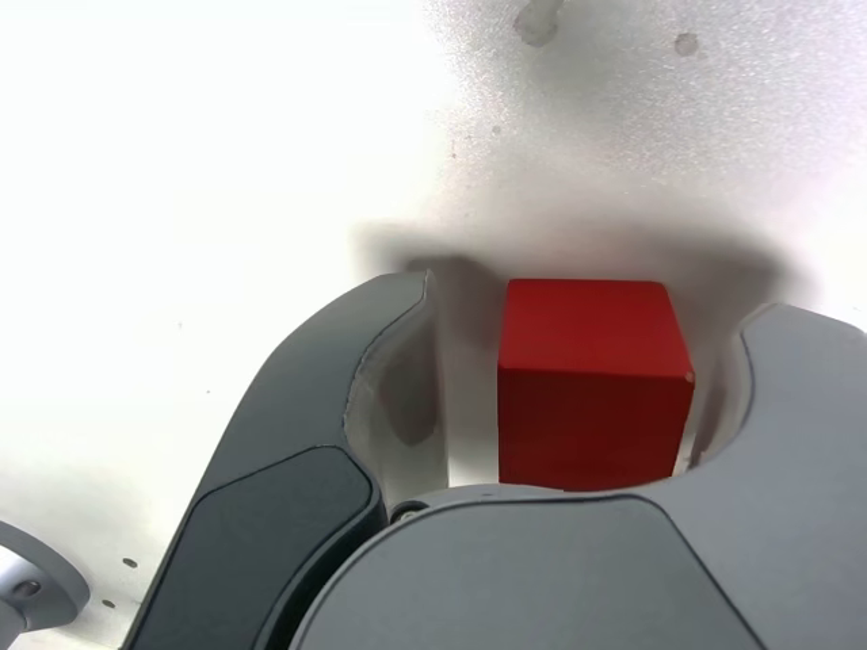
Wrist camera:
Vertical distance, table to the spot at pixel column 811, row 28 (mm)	0
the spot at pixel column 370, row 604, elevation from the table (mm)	103
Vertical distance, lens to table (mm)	128
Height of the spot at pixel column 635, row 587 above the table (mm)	98
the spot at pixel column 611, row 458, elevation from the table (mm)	43
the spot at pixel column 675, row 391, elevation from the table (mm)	41
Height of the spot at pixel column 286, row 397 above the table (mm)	70
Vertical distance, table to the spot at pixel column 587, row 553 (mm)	95
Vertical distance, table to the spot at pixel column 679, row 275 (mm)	0
